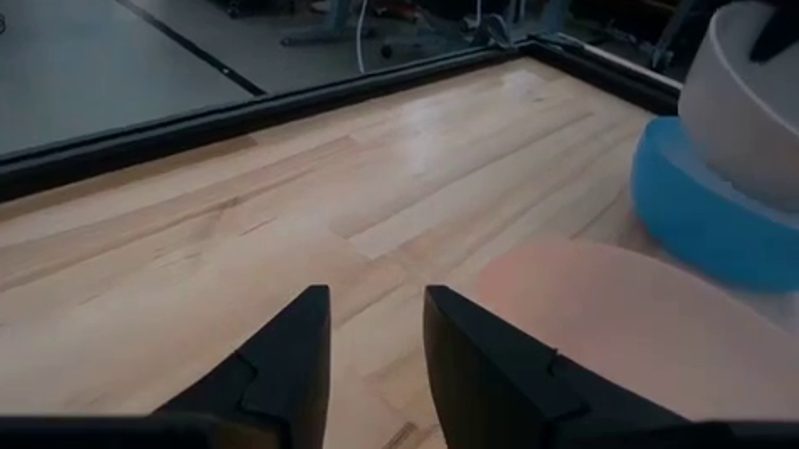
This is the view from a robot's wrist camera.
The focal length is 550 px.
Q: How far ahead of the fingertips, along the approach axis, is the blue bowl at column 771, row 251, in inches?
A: Estimated 8.1 inches.
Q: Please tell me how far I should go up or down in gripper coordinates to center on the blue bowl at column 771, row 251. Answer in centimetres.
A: The gripper's vertical error to the blue bowl at column 771, row 251, expressed in its own frame, is 7.4 centimetres down.
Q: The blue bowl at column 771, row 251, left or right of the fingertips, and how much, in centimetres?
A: For the blue bowl at column 771, row 251: 25.7 centimetres to the right.
